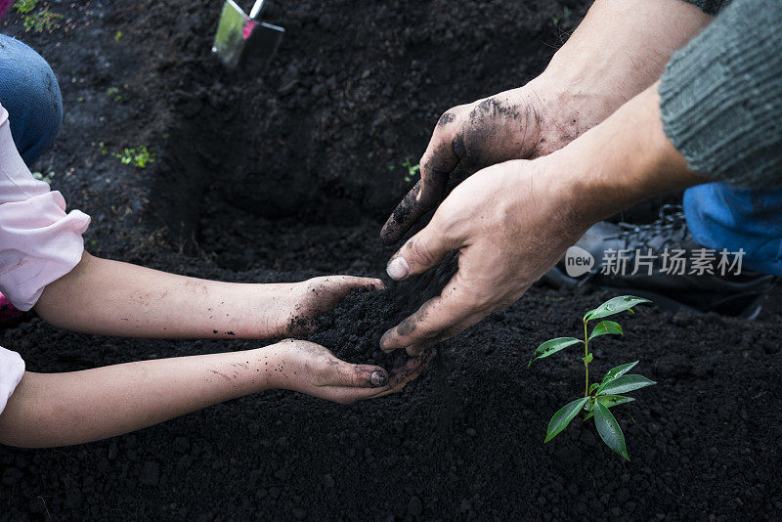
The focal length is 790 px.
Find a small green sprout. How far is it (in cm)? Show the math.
Pixel: (597, 389)
Endpoints: (601, 438), (609, 299)
Size in the image = √((609 - 601)² + (438 - 299)²) = 139 px
Real size ≈ 11.5 cm
Depth = focal length · real size / size in the image = 790 · 11.5 / 139 = 65.4 cm
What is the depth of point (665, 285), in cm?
97.1
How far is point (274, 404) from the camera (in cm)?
76.1
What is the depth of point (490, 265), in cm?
59.9
